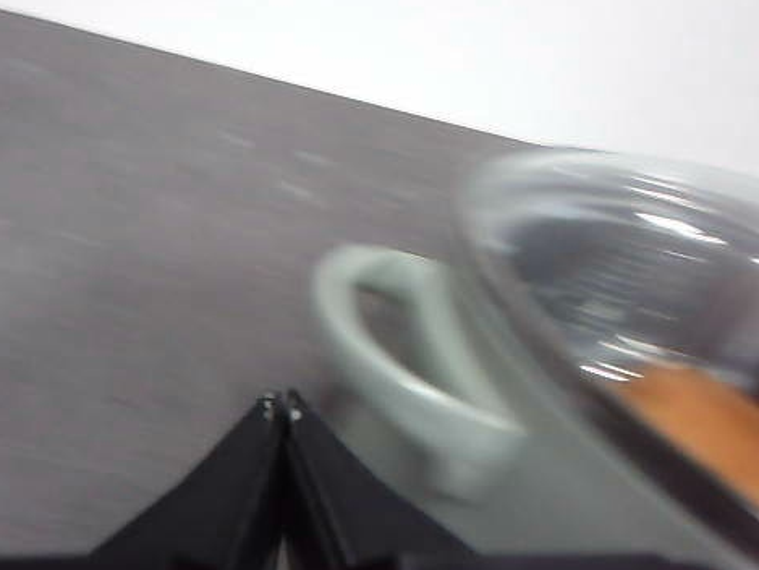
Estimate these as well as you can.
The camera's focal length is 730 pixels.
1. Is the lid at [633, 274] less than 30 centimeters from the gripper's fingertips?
Yep.
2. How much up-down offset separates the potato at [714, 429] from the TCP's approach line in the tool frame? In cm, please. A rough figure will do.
9 centimeters down.
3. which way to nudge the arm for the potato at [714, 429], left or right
Right.
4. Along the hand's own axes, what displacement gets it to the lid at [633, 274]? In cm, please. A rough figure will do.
14 centimeters right, 3 centimeters down, 15 centimeters forward.
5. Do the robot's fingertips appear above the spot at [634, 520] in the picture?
Yep.
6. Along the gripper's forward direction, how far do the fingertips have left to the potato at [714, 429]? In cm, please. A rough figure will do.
13 centimeters.
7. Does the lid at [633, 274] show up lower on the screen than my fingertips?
Nope.
